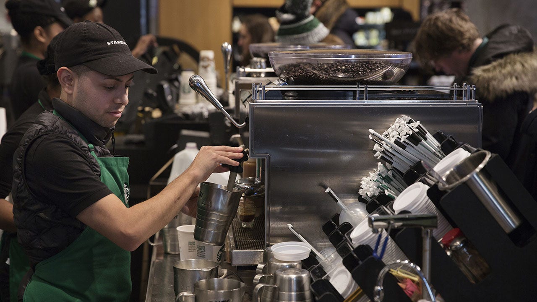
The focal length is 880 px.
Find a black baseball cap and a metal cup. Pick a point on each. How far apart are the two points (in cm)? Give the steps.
Black baseball cap: at (97, 50), depth ≈ 207.2 cm
Metal cup: at (483, 189), depth ≈ 175.1 cm
Gap in the image plane ≈ 89.1 cm
Depth gap = 207.2 − 175.1 = 32.1 cm
Straight-line distance = √(gap in the image plane² + depth gap²) = √(89.1² + 32.1²) = 94.7 cm
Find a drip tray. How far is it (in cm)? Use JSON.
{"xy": [247, 242], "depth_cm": 224.3}
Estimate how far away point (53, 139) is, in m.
2.025
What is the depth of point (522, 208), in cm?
177.6
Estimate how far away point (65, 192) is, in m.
1.991
